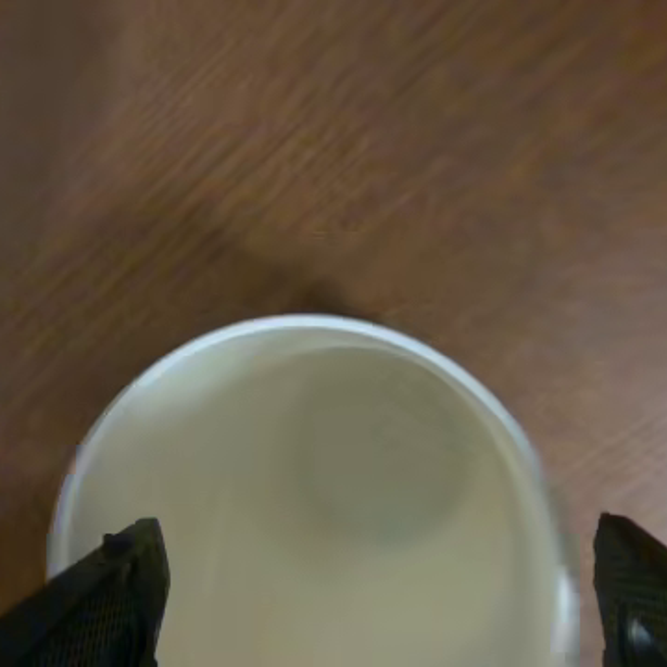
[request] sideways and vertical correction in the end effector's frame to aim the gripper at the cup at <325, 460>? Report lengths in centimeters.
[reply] left by 1.2, down by 3.3
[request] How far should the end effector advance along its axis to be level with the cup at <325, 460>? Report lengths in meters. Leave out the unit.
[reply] 0.069
